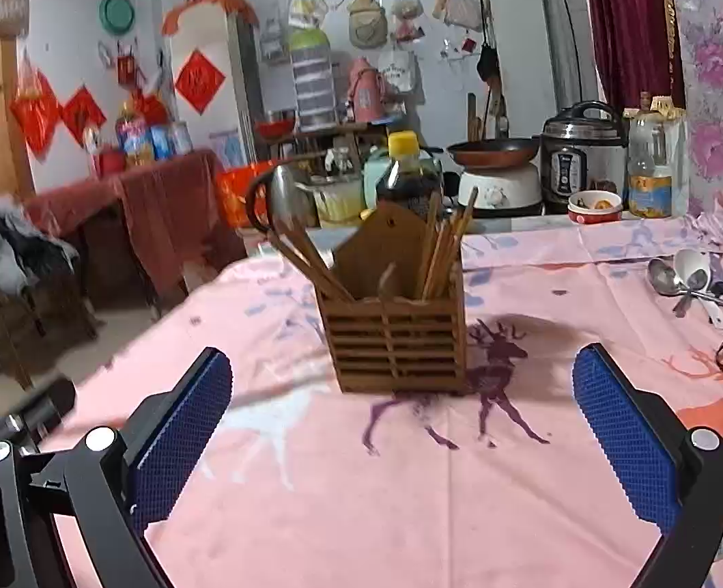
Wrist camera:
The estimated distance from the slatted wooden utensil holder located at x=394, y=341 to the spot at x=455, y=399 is 3.6 inches.
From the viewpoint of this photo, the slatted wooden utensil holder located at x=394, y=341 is 17.2 inches away.
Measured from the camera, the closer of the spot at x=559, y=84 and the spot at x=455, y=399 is the spot at x=455, y=399.
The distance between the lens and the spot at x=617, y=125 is 34.3 inches.
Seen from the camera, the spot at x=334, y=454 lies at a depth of 15.5 inches.
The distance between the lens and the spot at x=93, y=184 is 63.1 inches.
